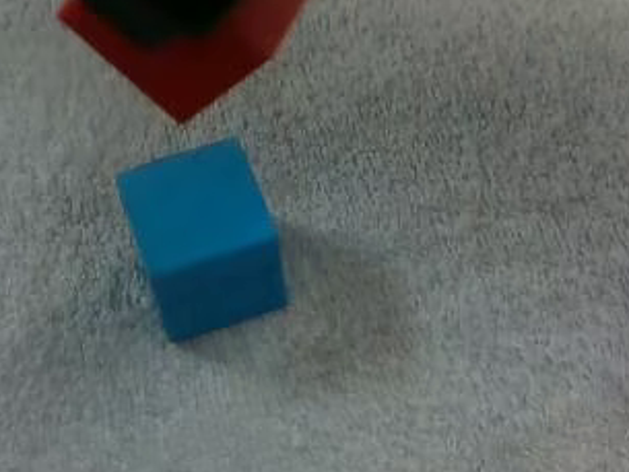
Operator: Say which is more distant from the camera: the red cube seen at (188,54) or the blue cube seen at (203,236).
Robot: The more distant is the blue cube.
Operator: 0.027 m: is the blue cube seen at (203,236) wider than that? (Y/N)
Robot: Y
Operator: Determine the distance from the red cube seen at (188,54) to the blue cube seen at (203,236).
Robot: About 2.7 in.
